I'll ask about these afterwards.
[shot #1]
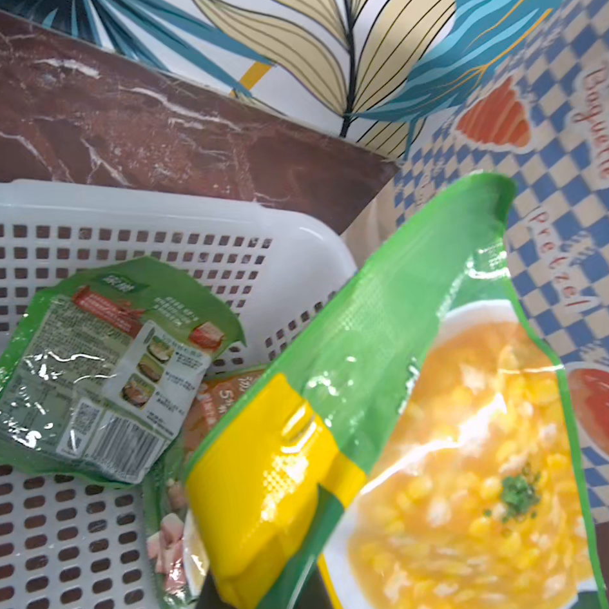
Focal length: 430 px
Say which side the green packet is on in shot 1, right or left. Left
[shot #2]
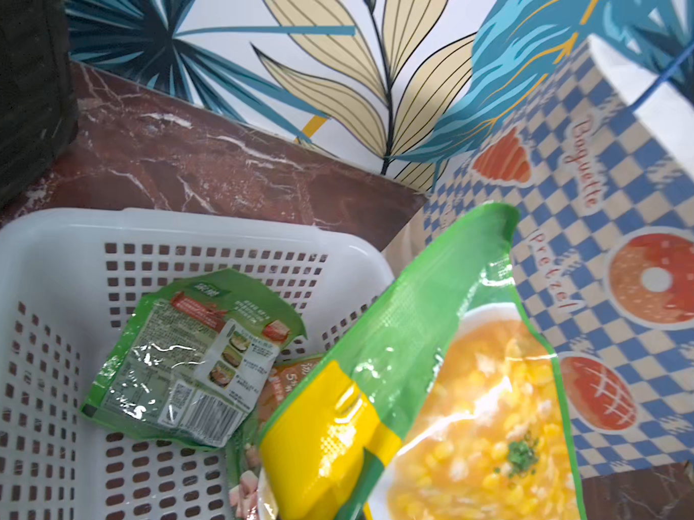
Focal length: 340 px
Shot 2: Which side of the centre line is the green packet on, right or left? Left
